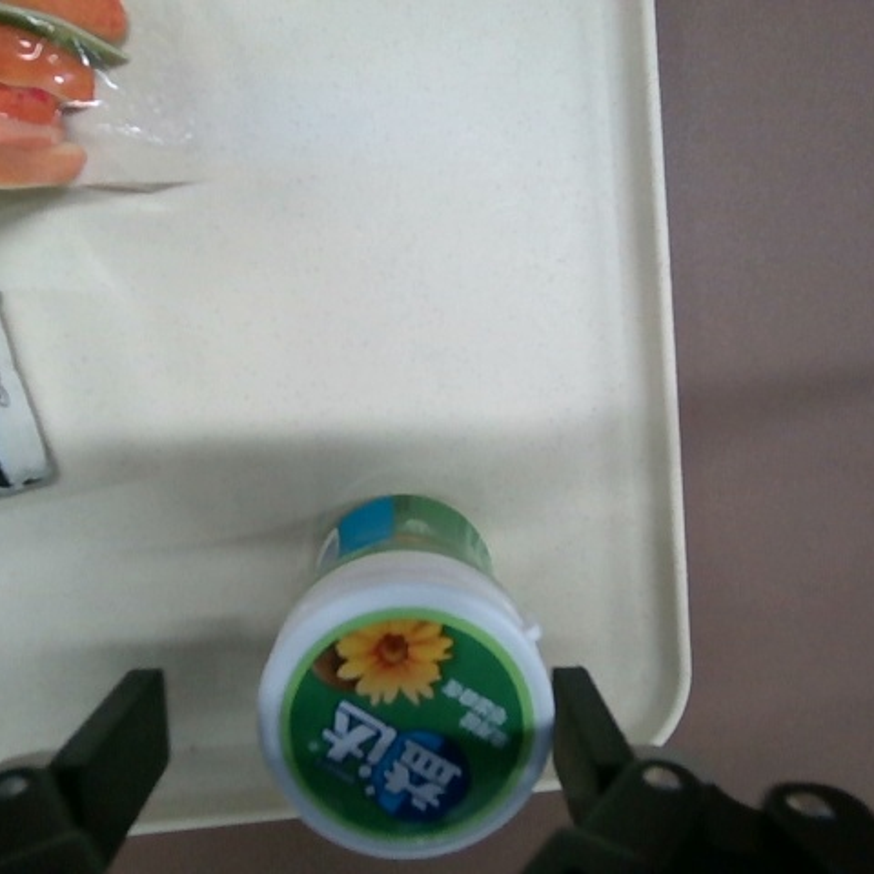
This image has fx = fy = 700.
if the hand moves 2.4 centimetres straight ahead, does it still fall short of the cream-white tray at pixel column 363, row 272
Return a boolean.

true

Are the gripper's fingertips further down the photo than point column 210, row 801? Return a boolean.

false

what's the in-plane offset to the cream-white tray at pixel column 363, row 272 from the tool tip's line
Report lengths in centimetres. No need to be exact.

0 to the left, then 9 up

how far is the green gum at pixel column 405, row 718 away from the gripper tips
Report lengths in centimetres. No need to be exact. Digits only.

3

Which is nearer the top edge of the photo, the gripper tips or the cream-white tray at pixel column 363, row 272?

the cream-white tray at pixel column 363, row 272

